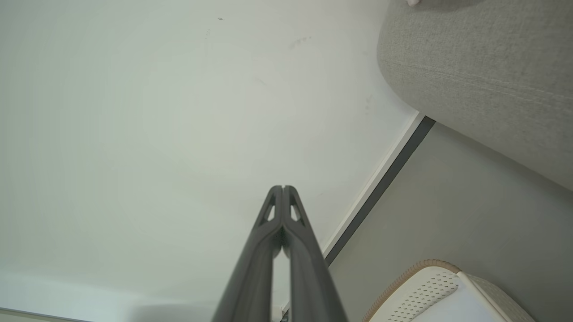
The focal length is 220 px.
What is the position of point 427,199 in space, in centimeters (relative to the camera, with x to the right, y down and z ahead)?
(37.7, 5.7, 56.4)

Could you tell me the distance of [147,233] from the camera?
70.2 cm

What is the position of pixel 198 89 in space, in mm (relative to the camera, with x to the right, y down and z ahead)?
(-198, -203, 498)

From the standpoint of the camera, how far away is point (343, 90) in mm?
534

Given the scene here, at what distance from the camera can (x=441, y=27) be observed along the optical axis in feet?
0.722

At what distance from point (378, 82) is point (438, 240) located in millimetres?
411

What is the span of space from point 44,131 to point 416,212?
973 mm

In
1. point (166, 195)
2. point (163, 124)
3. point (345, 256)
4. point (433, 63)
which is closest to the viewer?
point (433, 63)

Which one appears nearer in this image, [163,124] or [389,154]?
[163,124]

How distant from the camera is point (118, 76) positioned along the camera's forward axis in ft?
1.525

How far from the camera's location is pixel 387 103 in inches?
22.18

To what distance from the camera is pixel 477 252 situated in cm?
42.1

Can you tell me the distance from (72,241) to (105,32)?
2.177 ft

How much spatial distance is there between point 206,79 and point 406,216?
63.4 cm

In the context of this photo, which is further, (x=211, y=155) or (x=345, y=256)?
(x=345, y=256)

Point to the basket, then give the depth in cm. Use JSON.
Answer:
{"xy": [429, 286], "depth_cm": 40.0}

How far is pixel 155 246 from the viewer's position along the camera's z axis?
2.412 ft

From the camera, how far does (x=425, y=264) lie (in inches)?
14.53
